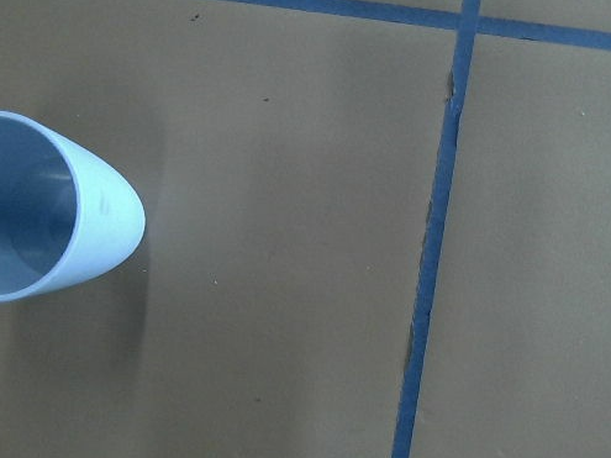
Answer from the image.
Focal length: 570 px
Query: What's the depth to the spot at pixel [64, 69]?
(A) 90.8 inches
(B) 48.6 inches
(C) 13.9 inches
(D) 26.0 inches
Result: C
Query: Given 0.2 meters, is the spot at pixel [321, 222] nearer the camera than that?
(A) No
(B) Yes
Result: A
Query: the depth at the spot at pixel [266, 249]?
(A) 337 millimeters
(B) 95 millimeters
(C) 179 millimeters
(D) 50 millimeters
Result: A
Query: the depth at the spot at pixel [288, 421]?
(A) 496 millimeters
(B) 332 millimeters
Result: B
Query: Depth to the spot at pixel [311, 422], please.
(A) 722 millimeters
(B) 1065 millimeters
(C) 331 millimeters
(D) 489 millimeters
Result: C
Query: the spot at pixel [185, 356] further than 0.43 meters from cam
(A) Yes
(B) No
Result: B
